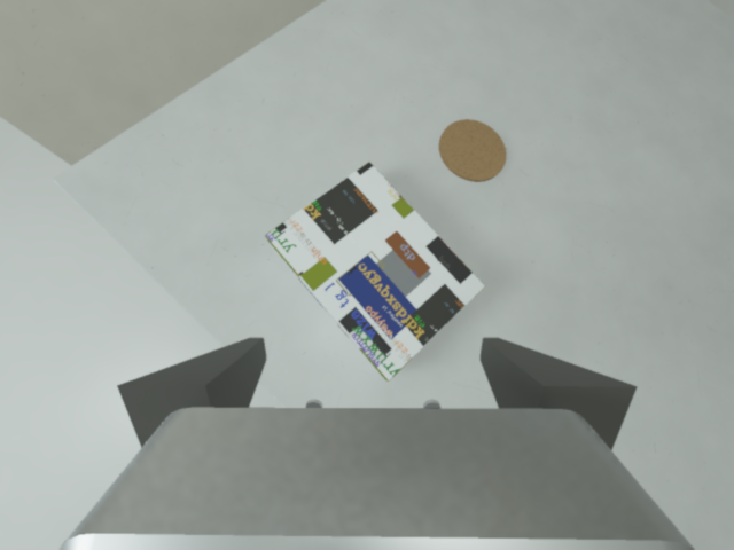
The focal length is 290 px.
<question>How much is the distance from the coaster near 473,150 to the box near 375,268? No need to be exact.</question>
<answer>0.21 m.</answer>
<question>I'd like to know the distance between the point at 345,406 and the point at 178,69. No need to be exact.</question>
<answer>0.63 m.</answer>
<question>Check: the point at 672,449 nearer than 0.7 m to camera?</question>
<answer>Yes.</answer>
